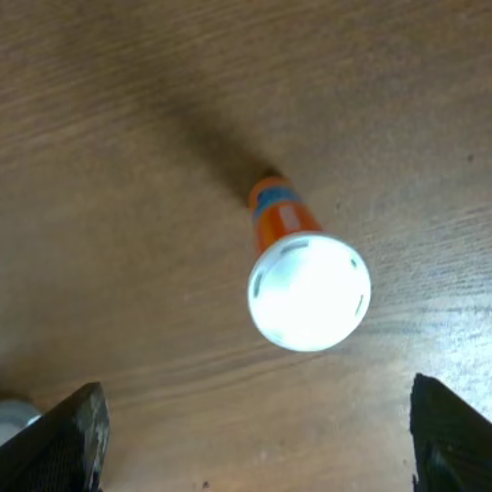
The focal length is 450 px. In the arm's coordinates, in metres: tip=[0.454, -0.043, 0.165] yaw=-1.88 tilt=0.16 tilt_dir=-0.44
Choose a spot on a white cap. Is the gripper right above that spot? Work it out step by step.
White cap: at (308, 279)
Where the gripper would land: (237, 225)
Offset right in the picture ≈ 0.019 m
Offset up in the picture ≈ 0.017 m, after correcting for the viewing angle (in raw pixels, the point is below the landing spot)
Picture right, in the arm's axes = (cos(yaw), sin(yaw)) = (cos(-1.88), sin(-1.88)) = (-0.304, -0.953)
Picture up, in the arm's axes = (-sin(yaw), cos(yaw)) = (0.953, -0.304)
Move = offset right · picture right + offset up · picture up = 0.019 · (-0.304, -0.953) + 0.017 · (0.953, -0.304) = (0.010, -0.023) m
Goal = tip + move = (0.454, -0.043) + (0.010, -0.023) = (0.464, -0.066) m
Length of the move = √(0.010² + (-0.023)²) = 0.025 m
Lined up (within 0.02 m)? 0.025 ≥ 0.02, so no
